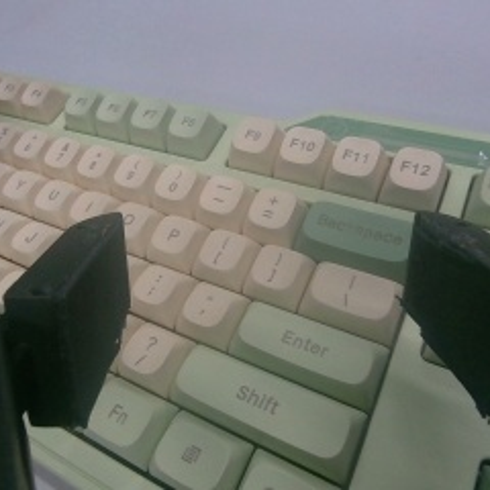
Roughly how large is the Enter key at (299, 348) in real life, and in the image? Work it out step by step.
Actual span ≈ 3.9 cm
Opposite edges: (239, 325), (378, 380)
Apparent span = √((378 − 239)² + (380 − 325)²) = 149 px
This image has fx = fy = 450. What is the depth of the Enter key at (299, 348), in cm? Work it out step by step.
Depth = focal length × actual span ÷ apparent span = 450 × 3.9 ÷ 149 = 11.8 cm
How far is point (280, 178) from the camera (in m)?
0.158
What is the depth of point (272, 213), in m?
0.143
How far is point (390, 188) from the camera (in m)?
0.139
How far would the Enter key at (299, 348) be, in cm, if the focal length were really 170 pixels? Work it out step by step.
Depth = focal length × actual span ÷ apparent span = 170 × 3.9 ÷ 149 = 4.4 cm
